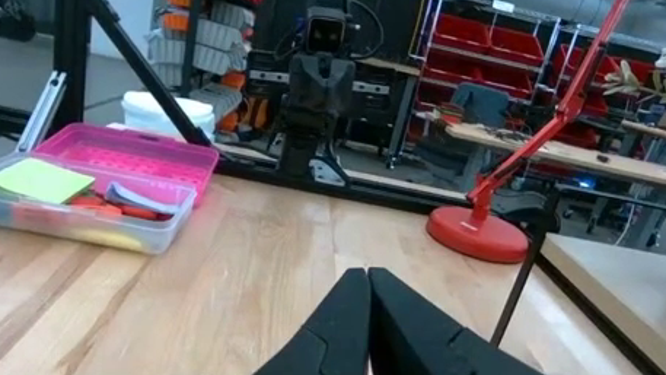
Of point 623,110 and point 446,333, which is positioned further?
point 623,110

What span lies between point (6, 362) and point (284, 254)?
0.941 ft

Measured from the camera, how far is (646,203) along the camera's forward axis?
2587mm

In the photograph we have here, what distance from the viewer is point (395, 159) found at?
4.24 metres

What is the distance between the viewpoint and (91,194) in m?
0.49

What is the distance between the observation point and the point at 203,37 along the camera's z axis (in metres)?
2.60

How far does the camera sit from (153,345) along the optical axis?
34.0 cm

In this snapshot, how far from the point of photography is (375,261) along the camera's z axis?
0.57m

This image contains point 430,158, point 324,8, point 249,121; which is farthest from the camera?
point 249,121

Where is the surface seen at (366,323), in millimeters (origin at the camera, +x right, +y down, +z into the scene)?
(5, 22, 76)

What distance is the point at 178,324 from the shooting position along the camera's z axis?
1.210 ft

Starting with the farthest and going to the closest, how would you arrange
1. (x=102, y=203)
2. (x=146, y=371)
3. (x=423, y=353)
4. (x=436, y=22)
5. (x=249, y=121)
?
(x=436, y=22), (x=249, y=121), (x=102, y=203), (x=146, y=371), (x=423, y=353)

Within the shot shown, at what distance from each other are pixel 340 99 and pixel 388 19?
158.95 inches

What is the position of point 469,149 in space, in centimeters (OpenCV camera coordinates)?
(86.7, -23.8, 304.3)

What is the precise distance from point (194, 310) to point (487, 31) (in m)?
4.49

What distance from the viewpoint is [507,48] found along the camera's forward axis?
4397 mm

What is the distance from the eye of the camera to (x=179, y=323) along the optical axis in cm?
37.1

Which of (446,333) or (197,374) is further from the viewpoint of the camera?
(197,374)

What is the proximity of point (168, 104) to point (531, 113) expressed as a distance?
3.22 m

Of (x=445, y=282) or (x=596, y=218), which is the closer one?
(x=445, y=282)

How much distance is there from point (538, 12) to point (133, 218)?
197.91 inches

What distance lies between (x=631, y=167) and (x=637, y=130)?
134.2cm

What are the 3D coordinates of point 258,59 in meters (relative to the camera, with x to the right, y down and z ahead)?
(-0.094, -0.160, 0.594)
